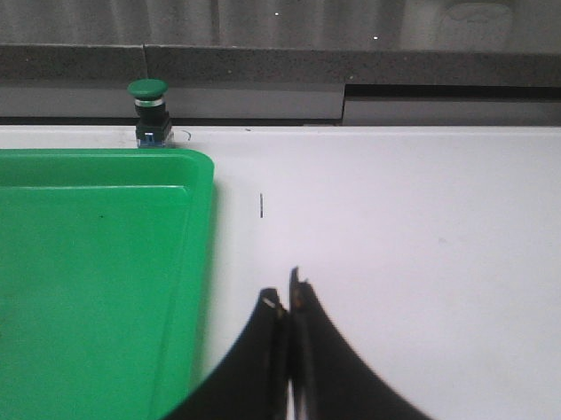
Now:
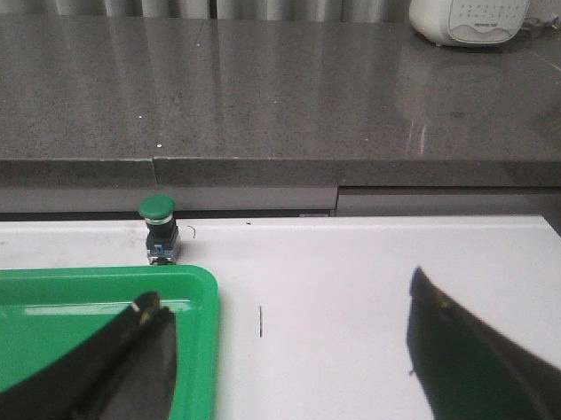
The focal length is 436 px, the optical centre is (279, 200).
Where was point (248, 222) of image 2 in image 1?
[249, 129]
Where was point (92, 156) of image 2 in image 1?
[78, 43]
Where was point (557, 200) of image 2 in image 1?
out of view
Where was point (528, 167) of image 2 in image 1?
[549, 63]
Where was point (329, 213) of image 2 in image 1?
[335, 123]
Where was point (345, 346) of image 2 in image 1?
[355, 226]
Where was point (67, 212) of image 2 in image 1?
[53, 115]
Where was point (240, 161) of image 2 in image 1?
[239, 52]
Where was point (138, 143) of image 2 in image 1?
[129, 35]
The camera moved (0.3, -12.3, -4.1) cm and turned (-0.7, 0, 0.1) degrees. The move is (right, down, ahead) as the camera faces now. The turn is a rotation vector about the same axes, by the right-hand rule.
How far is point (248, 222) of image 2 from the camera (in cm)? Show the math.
Same point in image 1: (249, 129)
Lens distortion: small
Corrected for the turn = (249, 129) rotated by (0.7, 0, -0.1) degrees = (249, 124)
Parallax in y = 124 - 222 = -98 px
Pixels from centre = 124 - 200 = -76 px
Depth = (focal length × move down - pixels from centre × move ahead) / parallax = (436 × (-12.3) - (-76) × (-4.1)) / (-98) = (-5362.8 - 311.6) / (-98) = -5674.4 / (-98) = 57.9 cm
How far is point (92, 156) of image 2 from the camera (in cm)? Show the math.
Same point in image 1: (78, 43)
Lens distortion: small
Corrected for the turn = (78, 43) rotated by (0.7, 0, -0.1) degrees = (77, 37)
Parallax in y = 37 - 156 = -119 px
Pixels from centre = 37 - 200 = -163 px
Depth = (focal length × move down - pixels from centre × move ahead) / parallax = (436 × (-12.3) - (-163) × (-4.1)) / (-119) = (-5362.8 - 668.3) / (-119) = -6031.1 / (-119) = 50.7 cm
